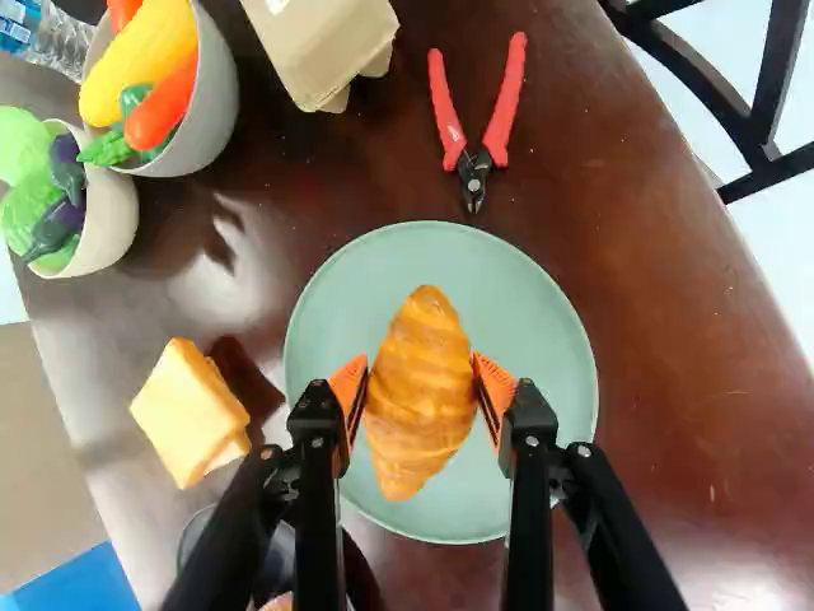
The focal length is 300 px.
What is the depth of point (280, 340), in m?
0.301
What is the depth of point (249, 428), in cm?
32.1
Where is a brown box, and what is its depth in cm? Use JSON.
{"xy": [324, 43], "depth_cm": 20.0}
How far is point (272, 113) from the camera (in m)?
0.283
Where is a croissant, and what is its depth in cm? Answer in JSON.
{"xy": [421, 439], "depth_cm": 16.2}
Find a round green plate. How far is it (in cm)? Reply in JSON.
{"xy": [547, 332], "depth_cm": 21.3}
